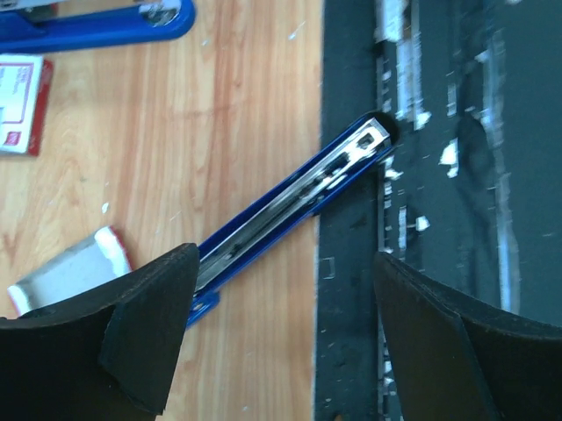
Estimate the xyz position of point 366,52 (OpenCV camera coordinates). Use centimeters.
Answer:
(5.1, -10.3, 21.6)

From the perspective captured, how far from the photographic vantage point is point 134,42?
234mm

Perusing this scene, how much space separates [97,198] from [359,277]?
174 millimetres

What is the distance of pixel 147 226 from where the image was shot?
21.6cm

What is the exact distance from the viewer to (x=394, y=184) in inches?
7.92

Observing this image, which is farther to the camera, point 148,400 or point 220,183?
point 220,183

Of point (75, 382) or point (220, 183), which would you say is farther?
point (220, 183)

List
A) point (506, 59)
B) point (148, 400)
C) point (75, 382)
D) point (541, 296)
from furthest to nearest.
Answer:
1. point (506, 59)
2. point (541, 296)
3. point (148, 400)
4. point (75, 382)

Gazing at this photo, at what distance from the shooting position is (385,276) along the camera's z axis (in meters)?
0.130

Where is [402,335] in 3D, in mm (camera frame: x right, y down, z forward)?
(38, 40, 111)

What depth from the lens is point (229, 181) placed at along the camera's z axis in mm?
213

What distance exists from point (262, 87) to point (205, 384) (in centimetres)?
18.4

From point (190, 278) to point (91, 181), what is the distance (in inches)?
5.26

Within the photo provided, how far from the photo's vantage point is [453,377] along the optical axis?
7.7cm

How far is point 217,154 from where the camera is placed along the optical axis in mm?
217

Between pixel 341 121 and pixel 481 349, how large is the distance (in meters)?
0.168

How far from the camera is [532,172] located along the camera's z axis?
0.188 meters
